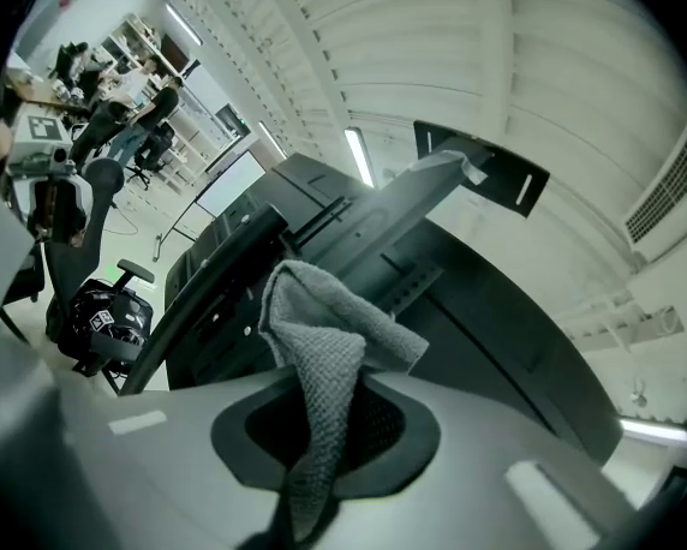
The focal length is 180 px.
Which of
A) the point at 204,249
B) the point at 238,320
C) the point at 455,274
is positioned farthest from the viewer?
the point at 204,249

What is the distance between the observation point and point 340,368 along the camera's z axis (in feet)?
0.26

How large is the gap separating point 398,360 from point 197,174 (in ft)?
17.10

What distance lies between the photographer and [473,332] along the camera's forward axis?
0.21 meters

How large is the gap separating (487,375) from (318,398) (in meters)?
0.23

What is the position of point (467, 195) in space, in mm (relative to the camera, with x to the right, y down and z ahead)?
(1055, -664, 1304)

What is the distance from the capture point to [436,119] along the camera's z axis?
111.2 centimetres

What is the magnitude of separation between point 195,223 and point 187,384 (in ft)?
12.38

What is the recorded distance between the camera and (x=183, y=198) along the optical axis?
315.0 cm

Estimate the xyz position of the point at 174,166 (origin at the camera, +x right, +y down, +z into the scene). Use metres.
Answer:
(-3.664, -2.392, 2.667)

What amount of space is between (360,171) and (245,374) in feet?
7.17

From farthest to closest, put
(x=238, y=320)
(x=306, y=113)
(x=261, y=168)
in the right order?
(x=306, y=113) → (x=261, y=168) → (x=238, y=320)

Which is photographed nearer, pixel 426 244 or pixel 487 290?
pixel 487 290

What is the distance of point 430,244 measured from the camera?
295 millimetres

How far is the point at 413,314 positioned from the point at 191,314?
1.119 ft

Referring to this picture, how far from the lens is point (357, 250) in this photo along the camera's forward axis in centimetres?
20.3

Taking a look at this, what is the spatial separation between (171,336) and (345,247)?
0.33m

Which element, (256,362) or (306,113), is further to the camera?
(306,113)

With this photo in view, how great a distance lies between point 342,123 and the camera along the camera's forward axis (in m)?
1.87

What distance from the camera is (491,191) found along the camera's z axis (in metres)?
0.27

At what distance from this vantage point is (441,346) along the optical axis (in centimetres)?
21.5

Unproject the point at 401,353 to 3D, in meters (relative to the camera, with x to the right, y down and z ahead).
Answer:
(0.037, 0.050, 0.109)

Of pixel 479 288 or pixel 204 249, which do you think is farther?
pixel 204 249
